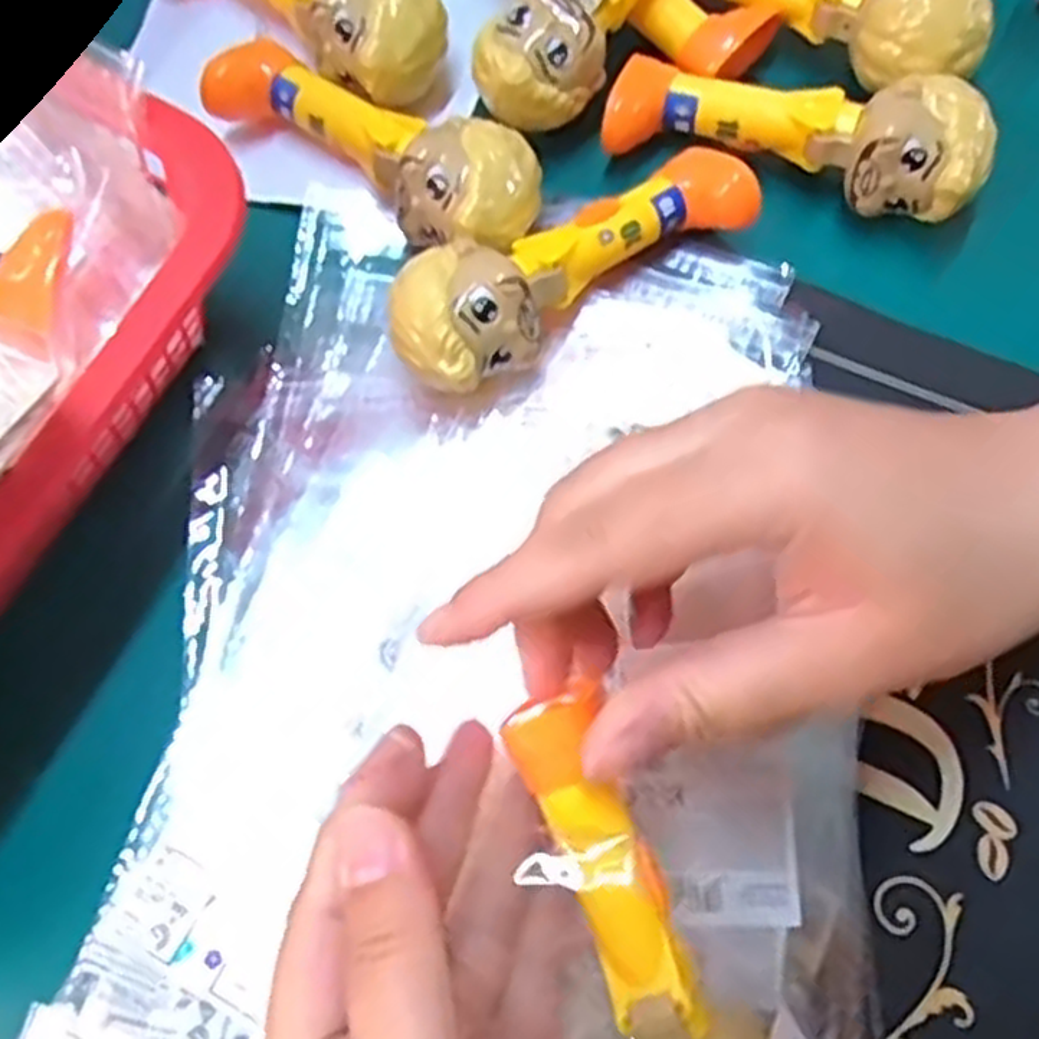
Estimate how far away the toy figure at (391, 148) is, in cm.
32.9
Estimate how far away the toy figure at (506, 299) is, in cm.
30.8
